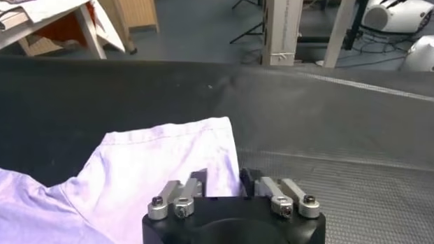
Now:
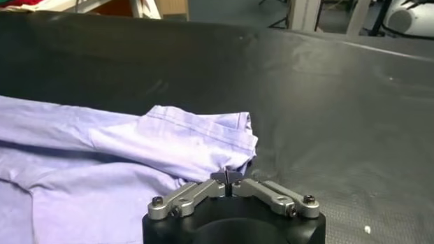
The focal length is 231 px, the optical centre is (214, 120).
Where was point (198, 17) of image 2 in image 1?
[169, 26]
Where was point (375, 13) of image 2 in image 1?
[350, 11]
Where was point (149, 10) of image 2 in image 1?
[103, 30]
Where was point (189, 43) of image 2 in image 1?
[131, 104]
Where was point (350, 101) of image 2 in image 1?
[417, 230]
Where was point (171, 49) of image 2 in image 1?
[102, 119]
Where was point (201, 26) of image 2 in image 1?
[152, 68]
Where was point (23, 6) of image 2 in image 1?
out of view
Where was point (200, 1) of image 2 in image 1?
[171, 8]
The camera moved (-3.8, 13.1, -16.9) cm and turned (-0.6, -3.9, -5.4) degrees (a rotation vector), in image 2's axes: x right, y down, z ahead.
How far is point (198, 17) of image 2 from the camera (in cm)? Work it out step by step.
Match in image 1: (169, 26)
Lens distortion: small
Without the rotation = (169, 26) rotated by (0.6, 3.9, 5.4) degrees = (194, 21)
Shift in x = 194 - 198 = -4 px, too small to triangulate
Depth by eye ≈ 291.2 cm
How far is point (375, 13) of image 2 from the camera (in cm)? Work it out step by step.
Match in image 1: (350, 11)
Lens distortion: small
Without the rotation = (350, 11) rotated by (0.6, 3.9, 5.4) degrees = (383, 18)
Shift in x = 383 - 375 = 8 px, too small to triangulate
Depth by eye ≈ 253.2 cm
